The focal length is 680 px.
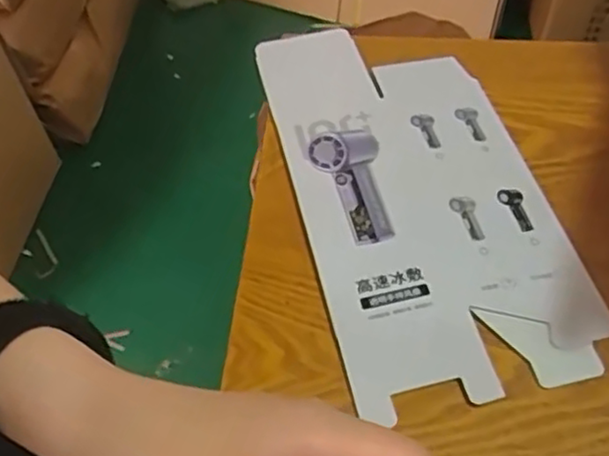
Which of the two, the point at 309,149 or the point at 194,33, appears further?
the point at 194,33

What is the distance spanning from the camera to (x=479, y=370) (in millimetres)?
319

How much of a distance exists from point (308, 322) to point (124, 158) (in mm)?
1261

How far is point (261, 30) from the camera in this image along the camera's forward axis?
1641 mm

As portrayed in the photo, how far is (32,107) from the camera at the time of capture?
1323 millimetres

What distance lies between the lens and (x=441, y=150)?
408 mm

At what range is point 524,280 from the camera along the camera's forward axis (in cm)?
34.9

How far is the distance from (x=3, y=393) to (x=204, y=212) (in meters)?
1.233

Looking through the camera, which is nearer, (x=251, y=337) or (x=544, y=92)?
(x=251, y=337)

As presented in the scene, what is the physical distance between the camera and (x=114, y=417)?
214 millimetres

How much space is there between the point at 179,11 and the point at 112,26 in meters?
0.190

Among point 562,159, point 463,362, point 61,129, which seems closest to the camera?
point 463,362

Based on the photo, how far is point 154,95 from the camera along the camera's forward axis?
158.0 centimetres

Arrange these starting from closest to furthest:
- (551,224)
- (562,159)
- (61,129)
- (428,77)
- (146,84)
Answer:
(551,224) → (562,159) → (428,77) → (61,129) → (146,84)

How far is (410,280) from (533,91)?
181mm

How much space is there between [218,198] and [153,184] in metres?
0.151

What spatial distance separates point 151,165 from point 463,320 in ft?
4.140

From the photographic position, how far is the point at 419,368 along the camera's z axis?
322 mm

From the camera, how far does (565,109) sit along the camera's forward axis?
0.434 meters

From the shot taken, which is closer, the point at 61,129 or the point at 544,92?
the point at 544,92

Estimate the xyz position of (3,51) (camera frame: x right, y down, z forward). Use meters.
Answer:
(-0.537, -0.316, 1.244)

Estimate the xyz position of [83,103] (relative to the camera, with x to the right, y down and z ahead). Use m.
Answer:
(-0.489, -0.276, 1.532)

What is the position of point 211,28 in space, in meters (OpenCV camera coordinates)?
(-0.222, -0.477, 1.632)
